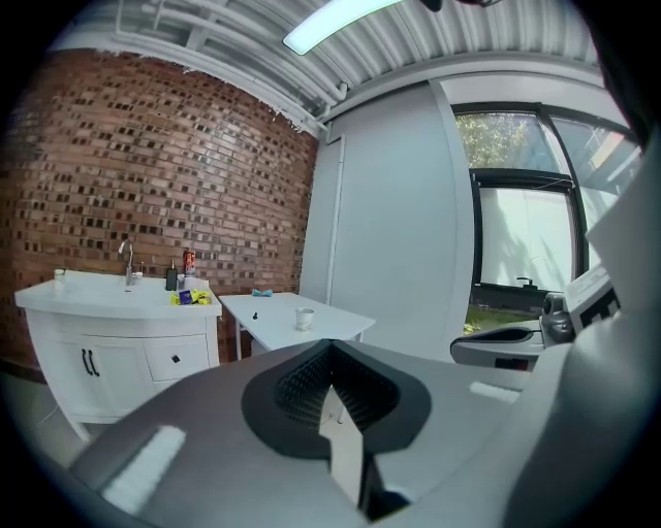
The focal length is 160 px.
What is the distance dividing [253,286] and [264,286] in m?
0.10

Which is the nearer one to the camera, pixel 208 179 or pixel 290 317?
pixel 290 317

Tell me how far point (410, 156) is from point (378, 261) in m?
0.80

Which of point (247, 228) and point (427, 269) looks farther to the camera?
point (247, 228)

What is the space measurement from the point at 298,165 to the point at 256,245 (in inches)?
36.40

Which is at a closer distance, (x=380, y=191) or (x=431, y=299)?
(x=431, y=299)

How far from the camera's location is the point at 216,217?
0.93 meters

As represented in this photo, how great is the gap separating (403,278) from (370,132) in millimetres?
1287

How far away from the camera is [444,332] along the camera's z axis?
722 millimetres

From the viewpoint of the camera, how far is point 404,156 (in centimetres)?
93.5

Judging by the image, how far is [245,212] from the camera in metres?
1.09

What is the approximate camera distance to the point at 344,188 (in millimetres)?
1276

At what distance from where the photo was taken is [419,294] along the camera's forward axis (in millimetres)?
845

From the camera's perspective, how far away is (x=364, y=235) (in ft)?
3.71

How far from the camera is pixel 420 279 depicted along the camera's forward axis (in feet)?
2.79

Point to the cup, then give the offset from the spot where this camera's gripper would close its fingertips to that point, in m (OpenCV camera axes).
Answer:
[304,319], offset (-0.105, 0.167, 0.469)

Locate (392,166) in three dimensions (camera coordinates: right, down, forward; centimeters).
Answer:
(46.9, -71.2, 99.5)

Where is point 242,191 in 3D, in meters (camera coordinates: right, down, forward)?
(-0.670, -0.551, 1.047)
